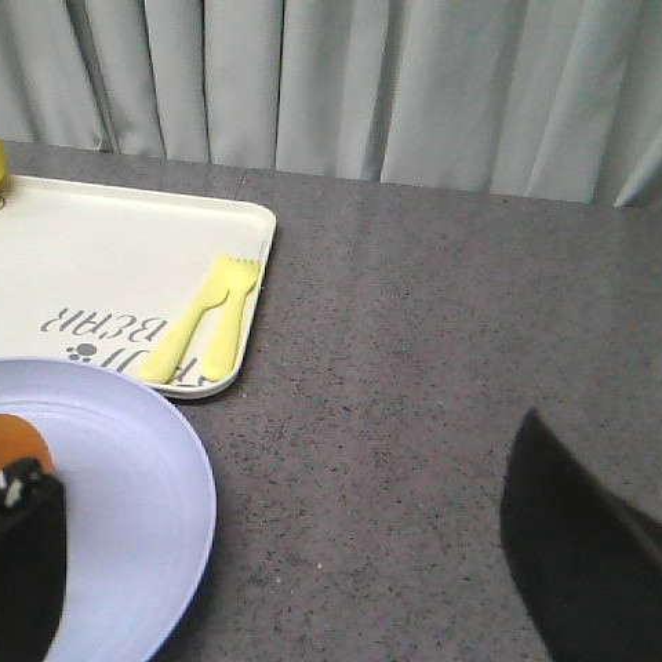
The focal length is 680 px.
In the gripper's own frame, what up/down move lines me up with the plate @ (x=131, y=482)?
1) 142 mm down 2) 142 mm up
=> 1
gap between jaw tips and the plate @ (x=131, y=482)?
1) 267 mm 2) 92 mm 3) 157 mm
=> 1
